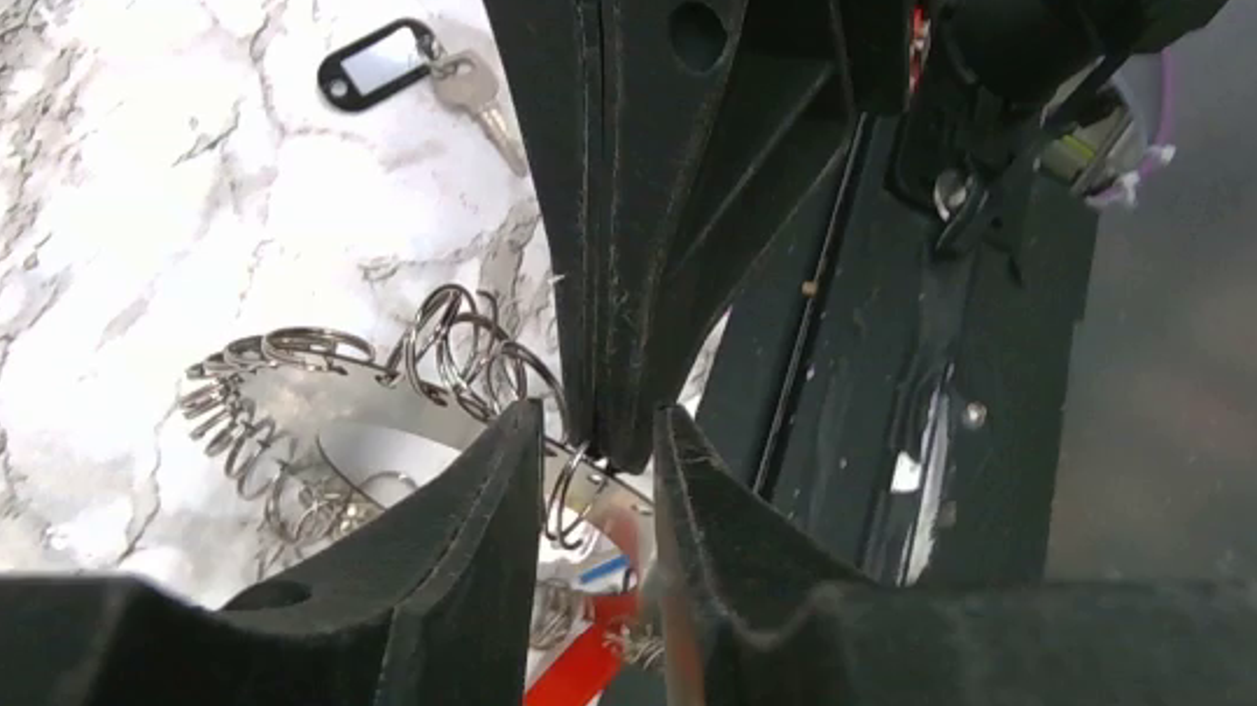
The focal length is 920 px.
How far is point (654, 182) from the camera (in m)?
0.134
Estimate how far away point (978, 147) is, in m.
0.419
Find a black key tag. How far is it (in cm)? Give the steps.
Pixel: (362, 75)
Edges: (322, 96), (435, 35)
Span in the image = √((435 - 322)² + (96 - 35)²) = 128 px
Real span ≈ 4.9 cm
Depth = focal length × real span / span in the image = 920 × 4.9 / 128 = 35.2 cm
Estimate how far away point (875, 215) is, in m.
0.398
